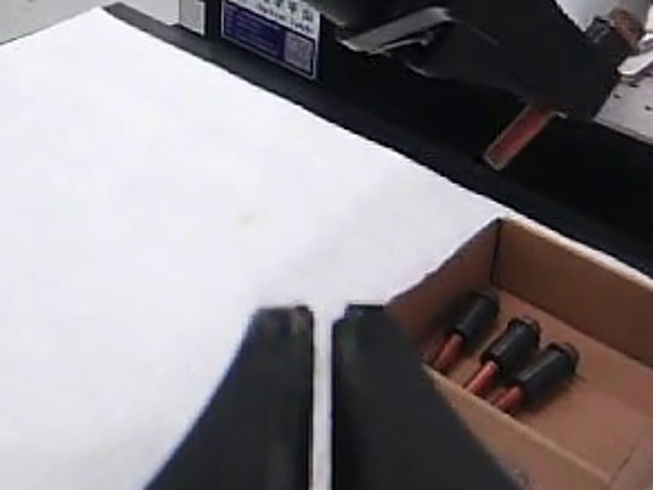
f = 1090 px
- If you stretched a string from the spot at x=502, y=54 straight to the spot at x=387, y=291, how long would it be? Give it in cm.
- ~30.8 centimeters
- Next: the spot at x=387, y=291 or the spot at x=95, y=155, which is closer to the camera?
- the spot at x=387, y=291
- depth from camera for the spot at x=627, y=312
Give it in cm.
- ~62.8 centimeters
- Kindly provide the distance between the spot at x=260, y=394 and the spot at x=627, y=312. Give it in cm.
- ~56.0 centimeters
